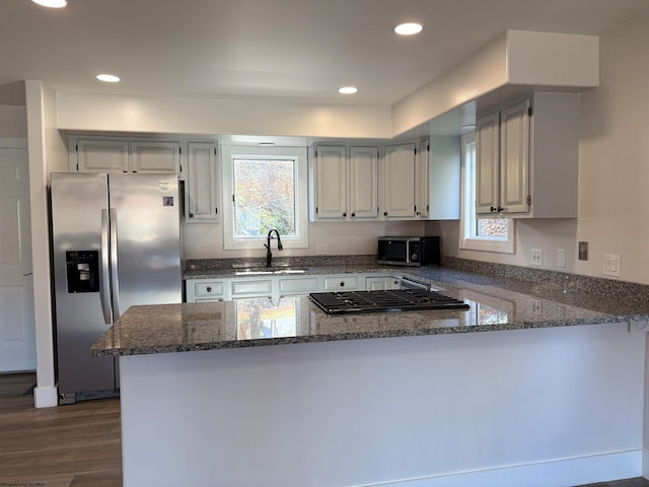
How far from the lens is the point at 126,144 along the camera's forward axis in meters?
3.83

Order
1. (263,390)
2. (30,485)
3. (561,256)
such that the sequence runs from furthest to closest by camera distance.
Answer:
(561,256) → (30,485) → (263,390)

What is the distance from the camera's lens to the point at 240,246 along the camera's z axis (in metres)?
4.45

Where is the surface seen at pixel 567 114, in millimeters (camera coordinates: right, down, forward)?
(1430, -762, 2619)

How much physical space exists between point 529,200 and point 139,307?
2.28 m

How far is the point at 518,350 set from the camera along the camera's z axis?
2.16 m

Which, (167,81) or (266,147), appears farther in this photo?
(266,147)

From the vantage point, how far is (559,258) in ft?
9.30

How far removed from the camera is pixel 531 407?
2.19 m

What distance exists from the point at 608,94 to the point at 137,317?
9.00 feet

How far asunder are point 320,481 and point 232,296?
6.89 feet

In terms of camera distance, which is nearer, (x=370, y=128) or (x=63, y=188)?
(x=63, y=188)

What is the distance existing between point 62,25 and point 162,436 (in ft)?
6.89

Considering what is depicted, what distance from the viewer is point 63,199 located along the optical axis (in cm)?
327

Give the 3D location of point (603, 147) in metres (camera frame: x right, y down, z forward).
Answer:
(1.56, -0.54, 2.49)

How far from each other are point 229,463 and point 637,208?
2353 millimetres

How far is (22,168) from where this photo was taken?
4012 mm

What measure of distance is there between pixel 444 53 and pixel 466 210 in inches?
66.8

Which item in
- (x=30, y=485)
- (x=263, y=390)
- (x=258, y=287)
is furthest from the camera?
(x=258, y=287)

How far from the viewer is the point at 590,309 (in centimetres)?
210

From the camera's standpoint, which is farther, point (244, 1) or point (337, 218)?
point (337, 218)

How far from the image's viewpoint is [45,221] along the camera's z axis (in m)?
3.30

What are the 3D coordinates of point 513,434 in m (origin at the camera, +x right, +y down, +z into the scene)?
(0.93, 0.94, 2.18)
